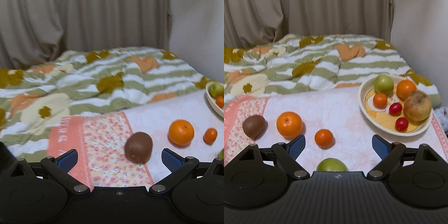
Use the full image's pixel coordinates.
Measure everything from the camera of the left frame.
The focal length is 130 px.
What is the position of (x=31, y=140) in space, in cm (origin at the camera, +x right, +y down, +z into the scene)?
(-37.8, 12.6, 52.4)

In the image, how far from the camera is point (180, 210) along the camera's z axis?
38 millimetres

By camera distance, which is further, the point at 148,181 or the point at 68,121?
the point at 68,121

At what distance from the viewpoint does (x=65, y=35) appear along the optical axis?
1048 millimetres

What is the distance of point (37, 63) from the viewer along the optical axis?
1071mm

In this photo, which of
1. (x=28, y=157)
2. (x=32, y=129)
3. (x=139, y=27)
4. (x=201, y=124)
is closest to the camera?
(x=201, y=124)

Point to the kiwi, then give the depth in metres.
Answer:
(138, 147), 0.227 metres

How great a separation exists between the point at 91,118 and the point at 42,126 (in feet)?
1.196

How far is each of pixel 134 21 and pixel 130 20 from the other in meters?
0.044

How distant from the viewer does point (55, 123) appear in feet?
1.882

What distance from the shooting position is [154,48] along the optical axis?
4.002ft

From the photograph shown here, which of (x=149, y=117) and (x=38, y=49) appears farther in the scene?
(x=38, y=49)

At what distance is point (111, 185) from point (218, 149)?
0.264m

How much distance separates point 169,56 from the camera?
1020 mm

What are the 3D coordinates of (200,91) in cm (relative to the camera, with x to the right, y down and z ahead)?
(31.9, -7.9, 39.8)

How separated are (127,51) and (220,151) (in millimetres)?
1097

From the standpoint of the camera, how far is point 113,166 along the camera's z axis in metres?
0.239

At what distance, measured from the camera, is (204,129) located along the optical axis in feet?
0.916
